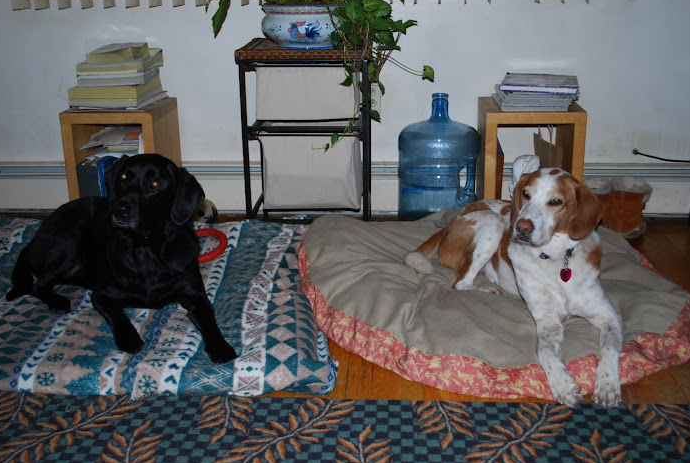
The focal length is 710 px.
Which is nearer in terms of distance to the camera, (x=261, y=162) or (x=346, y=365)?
(x=346, y=365)

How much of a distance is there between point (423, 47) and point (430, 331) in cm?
189

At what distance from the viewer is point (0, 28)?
3.94 m

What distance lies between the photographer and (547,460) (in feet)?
6.61

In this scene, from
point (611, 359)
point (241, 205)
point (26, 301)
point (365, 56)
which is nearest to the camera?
point (611, 359)

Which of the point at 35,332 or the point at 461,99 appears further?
the point at 461,99

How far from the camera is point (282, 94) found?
11.5ft

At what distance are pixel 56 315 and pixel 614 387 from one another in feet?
6.76

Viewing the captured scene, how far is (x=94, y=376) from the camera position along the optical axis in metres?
2.36

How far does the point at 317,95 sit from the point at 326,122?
0.61 feet

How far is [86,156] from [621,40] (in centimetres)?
292

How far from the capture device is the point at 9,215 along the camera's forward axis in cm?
415

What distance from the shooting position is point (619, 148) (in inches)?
157

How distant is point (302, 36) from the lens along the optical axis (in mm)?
3410

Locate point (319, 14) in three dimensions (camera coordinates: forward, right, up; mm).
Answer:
(3385, -121, 1033)

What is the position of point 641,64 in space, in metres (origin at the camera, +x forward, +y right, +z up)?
(3.82, 1.59, 0.90)

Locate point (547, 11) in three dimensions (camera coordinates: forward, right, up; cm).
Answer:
(375, 107, 116)

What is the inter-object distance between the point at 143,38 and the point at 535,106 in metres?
2.15

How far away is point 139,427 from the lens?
2173 mm

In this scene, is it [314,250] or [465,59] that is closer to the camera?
[314,250]

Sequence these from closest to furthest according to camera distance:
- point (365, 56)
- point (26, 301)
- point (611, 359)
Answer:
point (611, 359), point (26, 301), point (365, 56)

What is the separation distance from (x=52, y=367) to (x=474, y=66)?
2624 mm

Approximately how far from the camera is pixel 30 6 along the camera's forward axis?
3870mm
